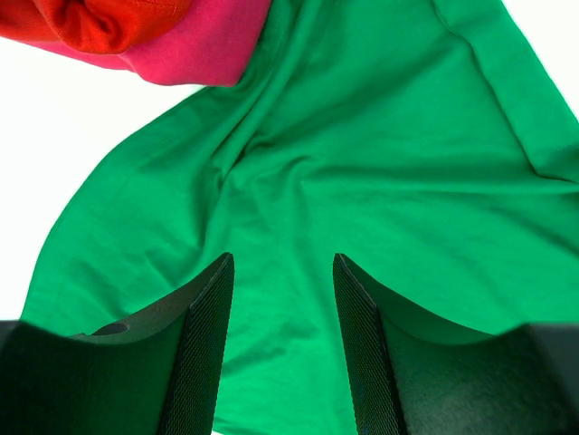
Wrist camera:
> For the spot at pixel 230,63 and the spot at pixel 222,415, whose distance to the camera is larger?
The spot at pixel 222,415
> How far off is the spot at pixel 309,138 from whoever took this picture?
242mm
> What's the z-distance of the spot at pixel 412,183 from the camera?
254mm
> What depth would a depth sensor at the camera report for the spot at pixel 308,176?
254mm
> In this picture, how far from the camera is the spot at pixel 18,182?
258mm
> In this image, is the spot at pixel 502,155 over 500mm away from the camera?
Nope
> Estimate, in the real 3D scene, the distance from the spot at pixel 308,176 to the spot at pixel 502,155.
136mm
